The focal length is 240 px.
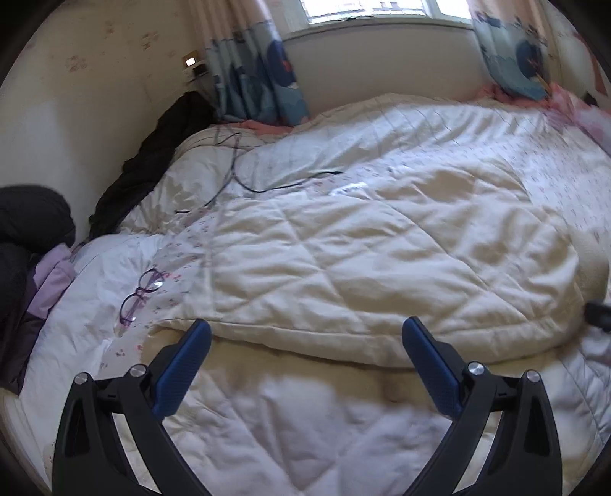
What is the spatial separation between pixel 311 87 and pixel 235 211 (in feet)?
2.53

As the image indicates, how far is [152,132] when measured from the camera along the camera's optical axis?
67.5cm

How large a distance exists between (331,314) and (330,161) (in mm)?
456

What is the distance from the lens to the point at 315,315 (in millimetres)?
163

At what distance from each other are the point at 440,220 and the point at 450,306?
96mm

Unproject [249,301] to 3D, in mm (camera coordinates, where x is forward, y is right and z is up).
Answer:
(188, -47, -38)

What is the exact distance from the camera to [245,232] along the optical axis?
0.881ft

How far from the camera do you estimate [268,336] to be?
0.17 meters

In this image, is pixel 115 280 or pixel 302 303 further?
pixel 115 280

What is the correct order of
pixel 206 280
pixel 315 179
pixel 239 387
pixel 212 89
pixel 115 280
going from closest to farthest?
pixel 239 387 < pixel 206 280 < pixel 115 280 < pixel 315 179 < pixel 212 89

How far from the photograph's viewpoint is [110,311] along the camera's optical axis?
30.4 cm

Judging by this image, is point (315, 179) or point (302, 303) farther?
point (315, 179)

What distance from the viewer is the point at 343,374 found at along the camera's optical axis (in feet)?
0.49

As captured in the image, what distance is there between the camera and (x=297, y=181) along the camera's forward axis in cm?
52.5

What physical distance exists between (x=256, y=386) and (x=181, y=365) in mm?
100

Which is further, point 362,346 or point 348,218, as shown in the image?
point 348,218

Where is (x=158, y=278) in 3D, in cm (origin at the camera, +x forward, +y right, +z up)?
(37.7, -27.7, -4.2)

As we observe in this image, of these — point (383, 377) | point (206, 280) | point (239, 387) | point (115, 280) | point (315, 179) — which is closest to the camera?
point (383, 377)

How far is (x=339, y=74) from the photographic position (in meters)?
0.73

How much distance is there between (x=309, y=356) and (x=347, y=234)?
113 millimetres

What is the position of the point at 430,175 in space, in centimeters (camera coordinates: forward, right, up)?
(26.2, 16.0, 10.4)

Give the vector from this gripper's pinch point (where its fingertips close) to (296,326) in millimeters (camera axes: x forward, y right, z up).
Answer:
(32, -7, -15)

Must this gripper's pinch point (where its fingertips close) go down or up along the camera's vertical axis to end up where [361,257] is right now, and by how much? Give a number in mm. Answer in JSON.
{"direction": "up", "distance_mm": 33}

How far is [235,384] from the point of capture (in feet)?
0.54

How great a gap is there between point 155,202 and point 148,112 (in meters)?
0.69

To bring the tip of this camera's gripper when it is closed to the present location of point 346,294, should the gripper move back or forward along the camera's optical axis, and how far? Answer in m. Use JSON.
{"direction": "forward", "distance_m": 0.037}

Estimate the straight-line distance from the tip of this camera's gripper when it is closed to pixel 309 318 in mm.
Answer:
34
